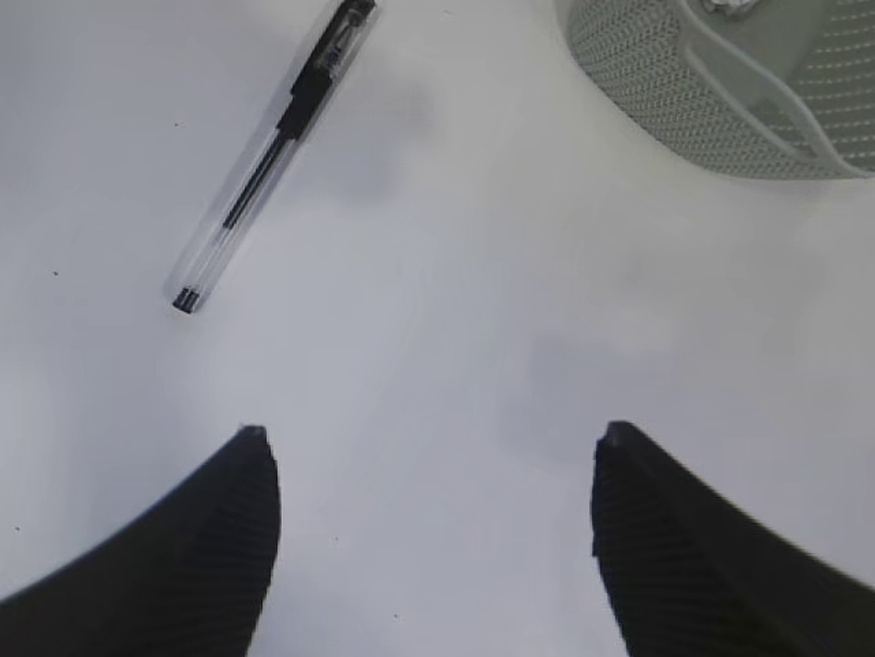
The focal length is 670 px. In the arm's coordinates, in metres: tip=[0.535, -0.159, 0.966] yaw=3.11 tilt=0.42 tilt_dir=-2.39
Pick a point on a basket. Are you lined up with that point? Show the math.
Basket: at (710, 95)
Going straight down, the gripper lands at: (302, 309)
Offset right in the picture ≈ 0.152 m
Offset up in the picture ≈ 0.086 m
Picture right, in the arm's axes = (cos(yaw), sin(yaw)) = (cos(3.11), sin(3.11)) = (-1.000, 0.032)
Picture up, in the arm's axes = (-sin(yaw), cos(yaw)) = (-0.032, -1.000)
Move = offset right × picture right + offset up × picture up = 0.152 × (-1.000, 0.032) + 0.086 × (-0.032, -1.000) = (-0.155, -0.081) m
New position = tip + move = (0.535, -0.159) + (-0.155, -0.081) = (0.380, -0.240) m
Length of the move = √((-0.155)² + (-0.081)²) = 0.175 m
Lined up (within 0.02 m)? 0.175 ≥ 0.02, so no
